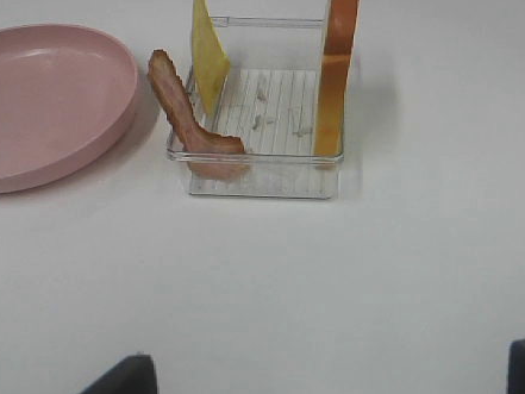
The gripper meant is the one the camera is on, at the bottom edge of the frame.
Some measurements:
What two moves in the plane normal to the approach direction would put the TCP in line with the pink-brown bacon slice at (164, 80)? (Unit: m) Left: 0.110 metres and up: 0.022 metres.
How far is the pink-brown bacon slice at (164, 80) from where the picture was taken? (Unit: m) 0.437 metres.
